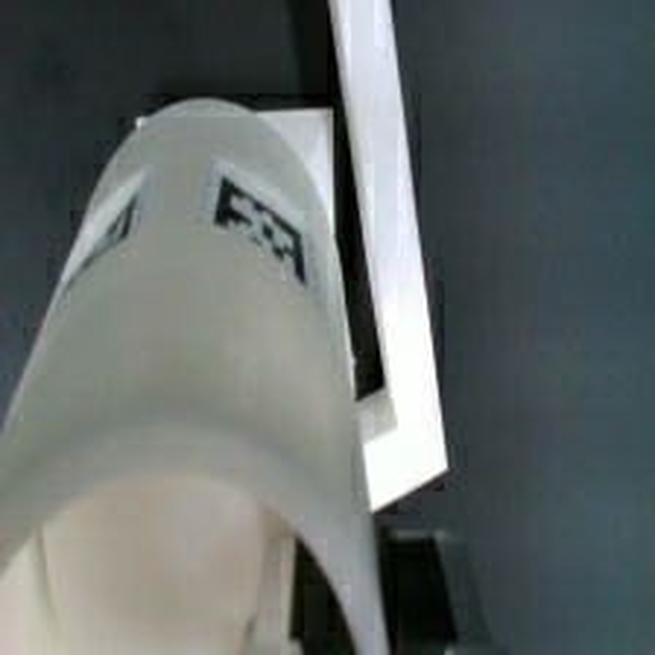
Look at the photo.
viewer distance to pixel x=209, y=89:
21.1 centimetres
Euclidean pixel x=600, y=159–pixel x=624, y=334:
5.7 centimetres
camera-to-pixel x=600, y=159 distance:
23.5 centimetres
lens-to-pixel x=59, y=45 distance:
20.2 centimetres
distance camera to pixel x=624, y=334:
25.1 centimetres
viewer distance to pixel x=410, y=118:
22.2 centimetres
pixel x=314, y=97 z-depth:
21.6 centimetres
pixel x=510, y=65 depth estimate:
22.3 centimetres
